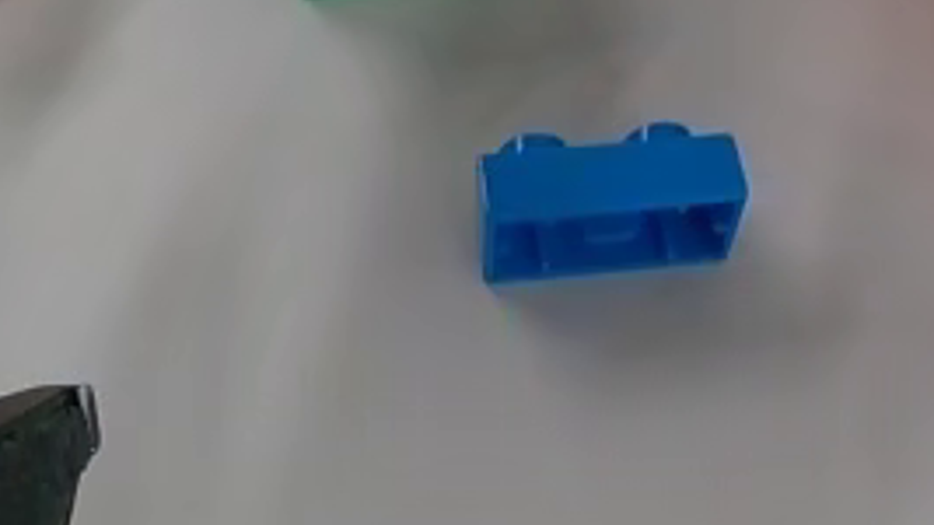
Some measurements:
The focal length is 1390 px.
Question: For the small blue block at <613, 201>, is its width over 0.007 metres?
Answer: Yes.

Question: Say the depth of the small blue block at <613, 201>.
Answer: Around 16.7 centimetres.

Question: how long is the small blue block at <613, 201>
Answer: Around 3.3 centimetres.

